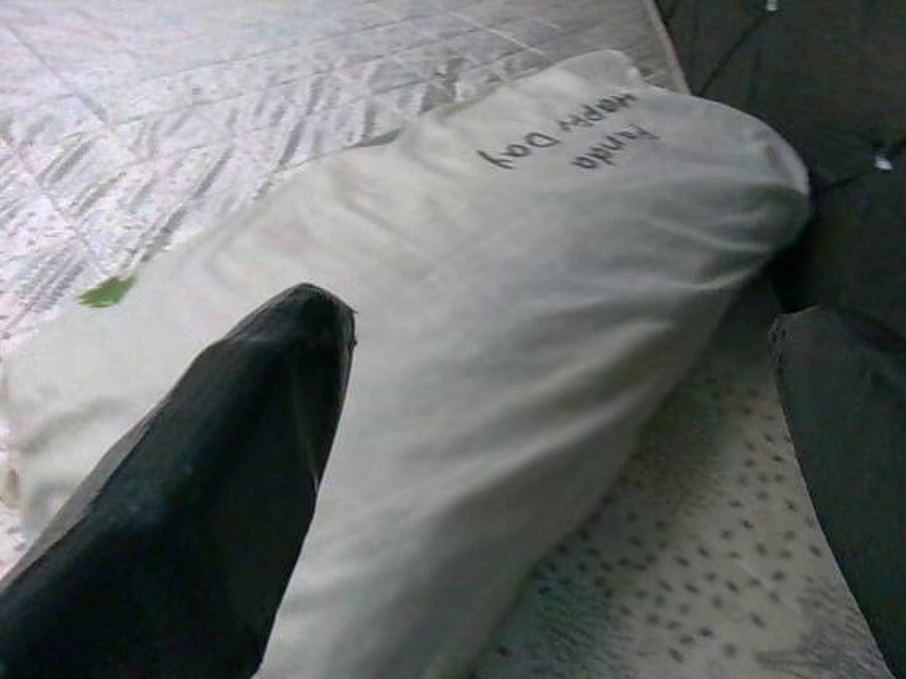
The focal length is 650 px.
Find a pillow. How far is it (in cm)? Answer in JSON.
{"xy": [482, 303], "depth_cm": 36.4}
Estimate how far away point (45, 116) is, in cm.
76.5
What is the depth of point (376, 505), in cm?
29.0
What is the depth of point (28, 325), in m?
0.54
